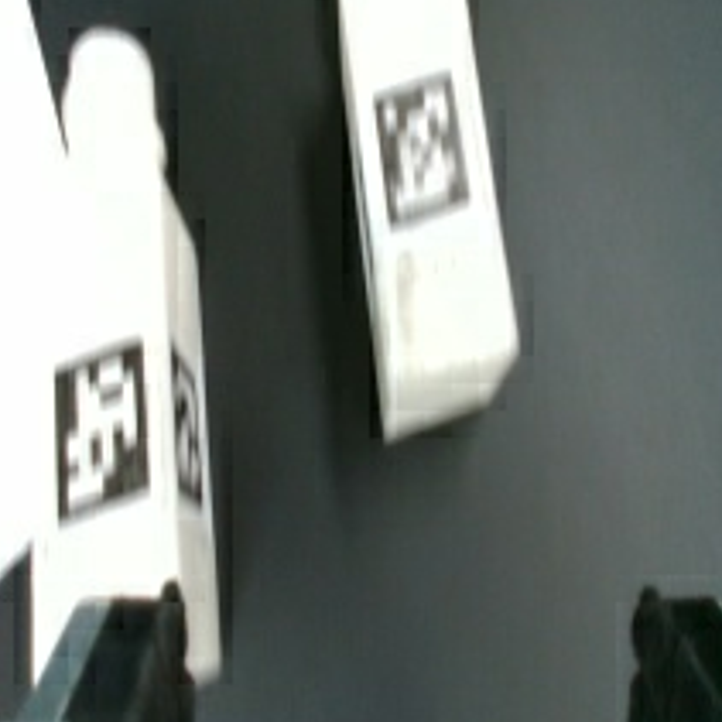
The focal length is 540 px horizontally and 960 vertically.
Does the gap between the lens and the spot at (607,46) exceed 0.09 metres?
yep

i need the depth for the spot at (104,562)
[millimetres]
around 111 millimetres

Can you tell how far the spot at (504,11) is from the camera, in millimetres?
around 166 millimetres

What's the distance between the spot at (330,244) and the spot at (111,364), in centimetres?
around 6.2 centimetres

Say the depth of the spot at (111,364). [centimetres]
around 11.8 centimetres

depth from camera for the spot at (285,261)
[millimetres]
around 155 millimetres

